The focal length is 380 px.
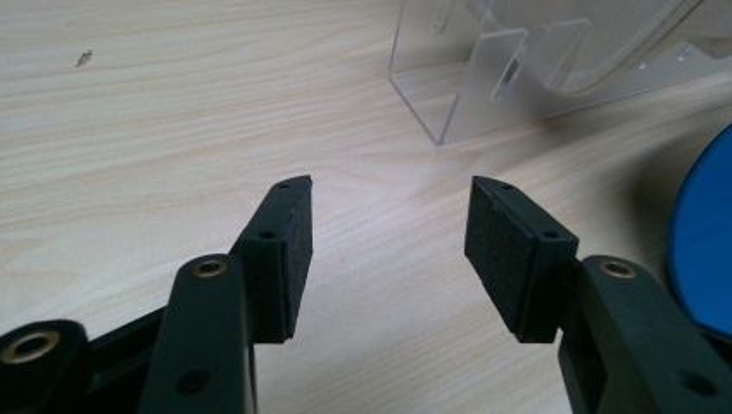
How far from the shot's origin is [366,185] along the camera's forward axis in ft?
0.632

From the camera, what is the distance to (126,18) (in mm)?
248

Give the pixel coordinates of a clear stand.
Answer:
(484, 78)

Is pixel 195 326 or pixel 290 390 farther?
pixel 290 390

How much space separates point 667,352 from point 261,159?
0.582 feet

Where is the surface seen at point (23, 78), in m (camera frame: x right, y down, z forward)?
(-0.189, -0.071, 0.206)

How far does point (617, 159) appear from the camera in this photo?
0.747 ft

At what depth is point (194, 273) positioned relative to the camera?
7.1 cm

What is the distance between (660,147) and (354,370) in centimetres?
24.0

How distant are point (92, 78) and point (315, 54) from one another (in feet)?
0.431

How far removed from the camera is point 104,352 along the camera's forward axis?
63 mm

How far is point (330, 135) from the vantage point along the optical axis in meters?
0.209

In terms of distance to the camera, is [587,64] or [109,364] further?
[587,64]

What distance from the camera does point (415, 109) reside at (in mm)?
228

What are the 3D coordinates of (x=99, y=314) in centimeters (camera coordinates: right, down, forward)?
(-10.2, 4.1, 14.2)

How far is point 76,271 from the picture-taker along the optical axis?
150 mm

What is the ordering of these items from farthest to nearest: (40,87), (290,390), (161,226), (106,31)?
1. (106,31)
2. (40,87)
3. (161,226)
4. (290,390)

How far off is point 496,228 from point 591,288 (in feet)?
0.090
